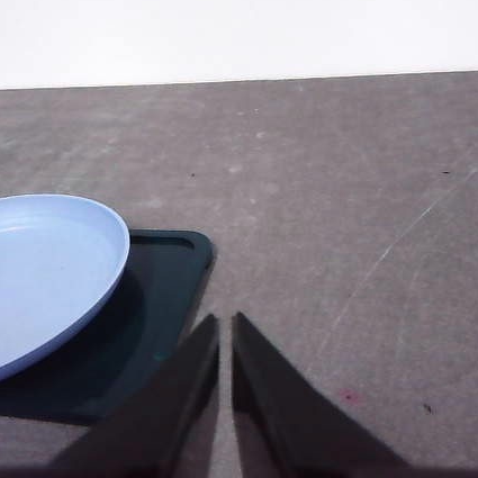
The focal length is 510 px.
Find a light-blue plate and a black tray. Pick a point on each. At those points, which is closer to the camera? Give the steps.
Light-blue plate: pixel (37, 263), depth ~ 36.0 cm
Black tray: pixel (80, 382), depth ~ 27.2 cm
Compare the depths: 27.2 < 36.0
Closer: black tray
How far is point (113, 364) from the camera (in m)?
0.280
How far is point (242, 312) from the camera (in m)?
0.313
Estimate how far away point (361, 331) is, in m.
0.292
